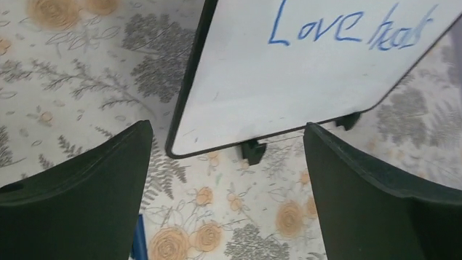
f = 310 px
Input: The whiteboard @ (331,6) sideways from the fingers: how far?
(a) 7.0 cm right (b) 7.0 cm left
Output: a
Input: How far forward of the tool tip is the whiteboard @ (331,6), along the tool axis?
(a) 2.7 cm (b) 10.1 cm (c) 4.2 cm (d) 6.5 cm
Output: b
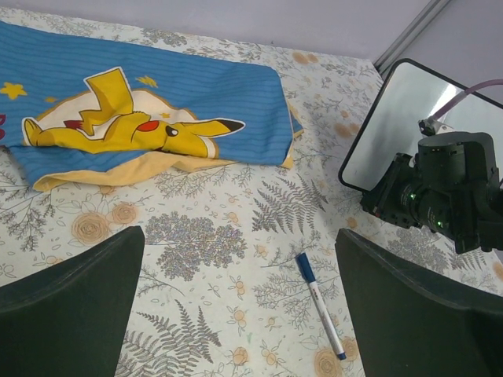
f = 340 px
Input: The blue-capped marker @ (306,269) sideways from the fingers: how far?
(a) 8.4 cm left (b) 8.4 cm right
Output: b
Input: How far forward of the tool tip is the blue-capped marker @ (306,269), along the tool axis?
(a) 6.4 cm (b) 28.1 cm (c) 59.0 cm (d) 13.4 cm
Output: d
